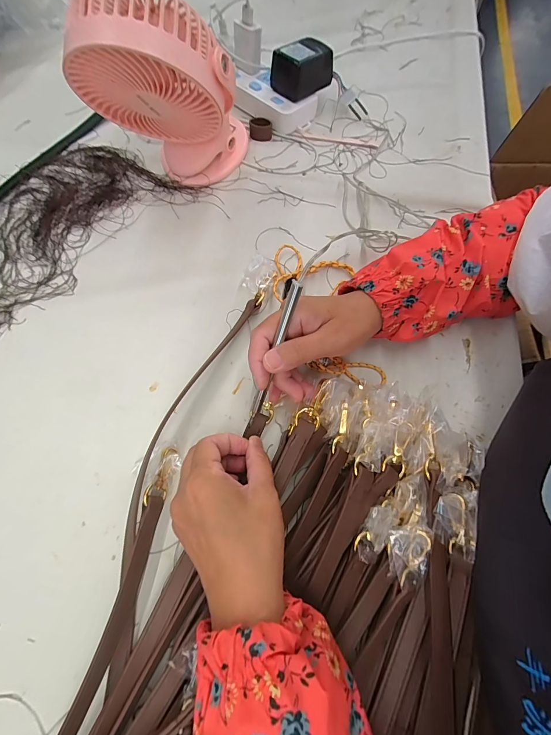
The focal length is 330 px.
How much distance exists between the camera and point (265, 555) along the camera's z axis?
0.214 metres

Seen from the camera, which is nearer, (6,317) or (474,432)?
(474,432)

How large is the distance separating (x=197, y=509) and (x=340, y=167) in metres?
0.422

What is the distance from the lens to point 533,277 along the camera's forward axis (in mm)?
278

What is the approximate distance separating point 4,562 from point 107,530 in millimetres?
84

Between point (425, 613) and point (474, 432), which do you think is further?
point (474, 432)

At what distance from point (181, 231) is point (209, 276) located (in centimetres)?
7.2

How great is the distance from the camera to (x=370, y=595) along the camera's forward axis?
0.256 metres

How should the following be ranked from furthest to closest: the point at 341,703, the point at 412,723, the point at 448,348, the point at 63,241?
the point at 63,241, the point at 448,348, the point at 412,723, the point at 341,703

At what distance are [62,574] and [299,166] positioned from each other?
0.496 meters

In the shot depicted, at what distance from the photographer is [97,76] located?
0.866 ft

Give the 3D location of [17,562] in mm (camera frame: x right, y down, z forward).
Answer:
(-215, 161, 282)

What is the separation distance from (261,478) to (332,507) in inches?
2.82

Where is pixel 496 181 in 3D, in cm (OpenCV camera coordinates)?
(39.8, -33.9, 56.7)

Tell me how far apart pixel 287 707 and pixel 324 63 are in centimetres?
59.6

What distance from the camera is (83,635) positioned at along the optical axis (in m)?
0.266

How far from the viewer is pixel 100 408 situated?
320mm

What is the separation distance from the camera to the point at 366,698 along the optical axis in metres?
0.245

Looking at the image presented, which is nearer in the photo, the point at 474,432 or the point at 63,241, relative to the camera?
the point at 474,432

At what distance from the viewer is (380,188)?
0.391 metres

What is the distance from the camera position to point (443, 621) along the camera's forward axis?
0.251 m

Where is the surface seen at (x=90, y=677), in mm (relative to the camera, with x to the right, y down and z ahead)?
(-139, 231, 258)

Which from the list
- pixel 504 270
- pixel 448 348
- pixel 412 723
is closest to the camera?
pixel 412 723
